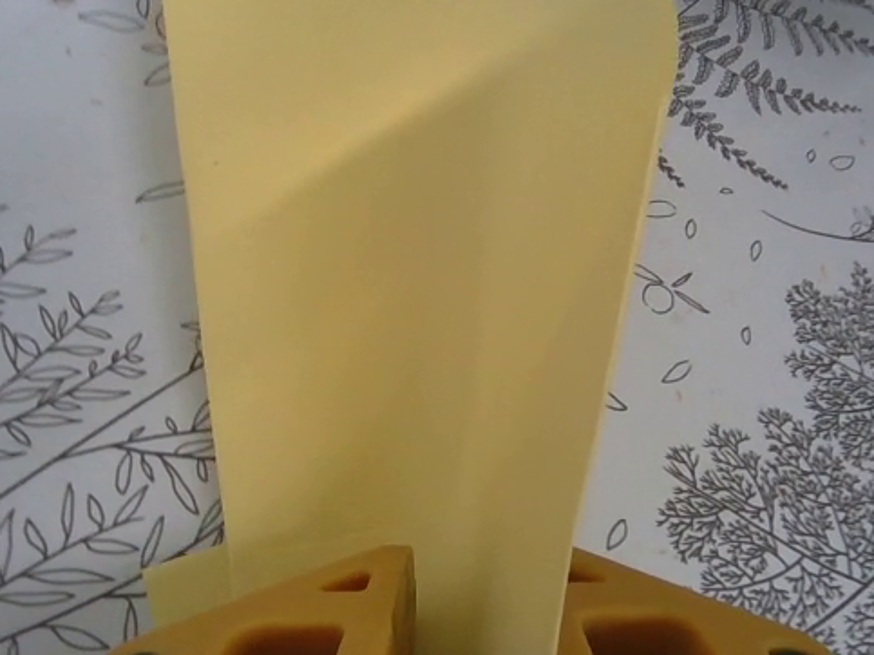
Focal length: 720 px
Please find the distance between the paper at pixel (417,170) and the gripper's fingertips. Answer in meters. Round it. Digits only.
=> 0.07
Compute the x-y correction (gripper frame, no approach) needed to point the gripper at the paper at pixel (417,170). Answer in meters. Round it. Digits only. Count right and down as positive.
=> [-0.01, -0.04]
